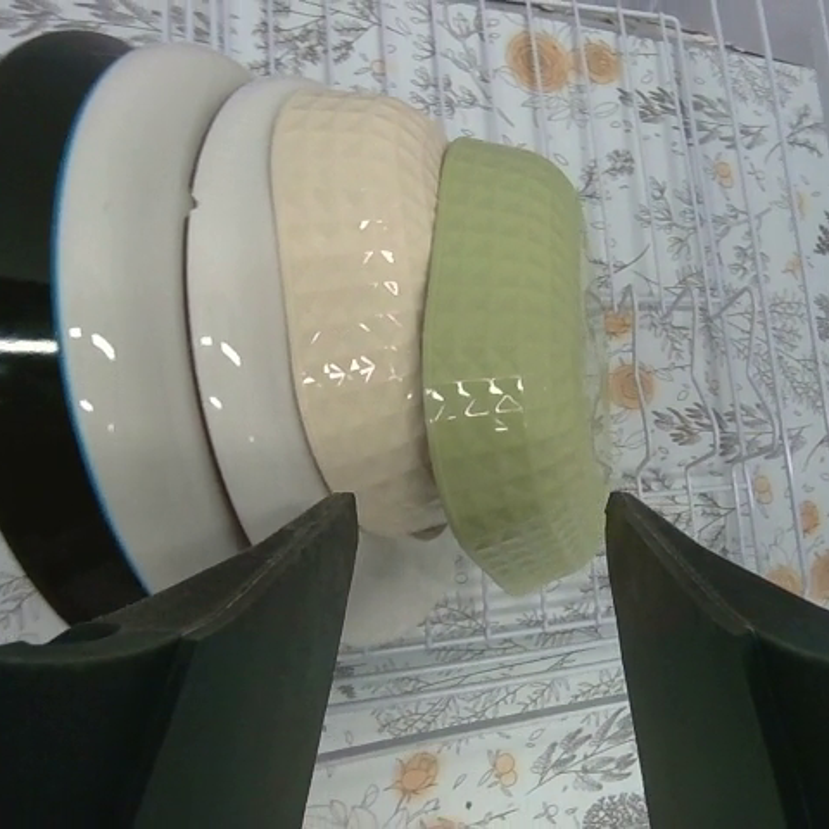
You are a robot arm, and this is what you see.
A vertical line starts at the photo's centre and slides sideways. To cross the white plate at 145,120 before reaching a side edge, which way should it slide, right or left?
Options: right | left
Answer:
left
Between the white plate at 145,120 and the image centre, which has the larger pixel x-coordinate, the object or the centre?
Options: the centre | the object
Answer:
the centre
